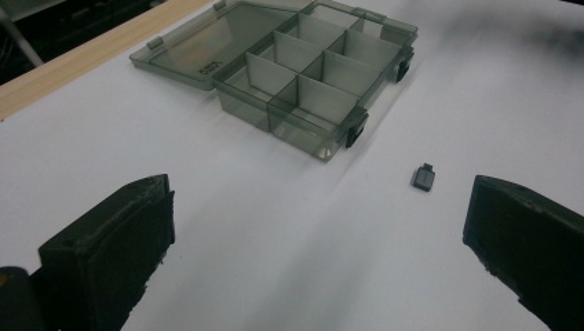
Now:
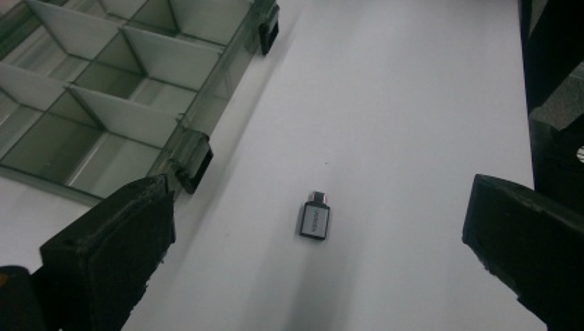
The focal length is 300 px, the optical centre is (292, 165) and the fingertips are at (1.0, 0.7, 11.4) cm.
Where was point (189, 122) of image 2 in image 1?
[361, 104]
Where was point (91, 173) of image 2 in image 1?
[286, 129]
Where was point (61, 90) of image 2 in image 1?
[290, 77]
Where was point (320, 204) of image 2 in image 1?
[429, 170]
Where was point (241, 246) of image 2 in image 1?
[375, 182]
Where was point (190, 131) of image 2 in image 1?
[362, 109]
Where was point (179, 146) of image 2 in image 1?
[356, 115]
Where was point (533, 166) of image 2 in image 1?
out of view
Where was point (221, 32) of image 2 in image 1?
[378, 62]
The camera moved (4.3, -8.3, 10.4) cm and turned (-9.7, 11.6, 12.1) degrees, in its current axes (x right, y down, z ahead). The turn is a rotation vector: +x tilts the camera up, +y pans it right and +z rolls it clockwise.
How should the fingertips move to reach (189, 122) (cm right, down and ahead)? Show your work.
In image 1: (361, 104)
Lens distortion: small
Corrected for the turn = (361, 104) rotated by (9.7, -11.6, -12.1) degrees = (281, 44)
Disparity in x = 281 − 189 = 92 px
Pixels from centre = 281 − 292 = -11 px
Depth = (focal length × move right − pixels from centre × move ahead) ÷ disparity = (300 × 4.3 − (-11) × 10.4) ÷ 92 = (1290 − (-114.4)) ÷ 92 = 1404.4 ÷ 92 = 15.3 cm
Right of the camera = (x − centre x) × depth ÷ focal length = (189 − 292) × 15.3 ÷ 300 = -5.3 cm
Down from the camera = (y − centre y) × depth ÷ focal length = (122 − 165) × 15.3 ÷ 300 = -2.2 cm
Offset = (right, down, depth) − fingertips = (-5.3, -2.2, 15.3) − (1.0, 0.7, 11.4) = (-6.3, -2.9, 3.9) cm
Would closing now pinch that exact spot? no
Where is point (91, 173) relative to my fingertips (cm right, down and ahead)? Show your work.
In image 1: (286, 129)
Lens distortion: small
Corrected for the turn = (286, 129) rotated by (9.7, -11.6, -12.1) degrees = (210, 83)
Disparity in x = 210 − 91 = 119 px
Pixels from centre = 210 − 292 = -82 px
Depth = (focal length × move right − pixels from centre × move ahead) ÷ disparity = (300 × 4.3 − (-82) × 10.4) ÷ 119 = (1290 − (-852.8)) ÷ 119 = 2142.8 ÷ 119 = 18.0 cm
Right of the camera ≈ -12.2 cm
Down from the camera ≈ 0.4 cm
Offset = (right, down, depth) − fingertips = (-12.2, 0.4, 18.0) − (1.0, 0.7, 11.4) = (-13.2, -0.3, 6.6) cm
Would closing now pinch that exact spot? no
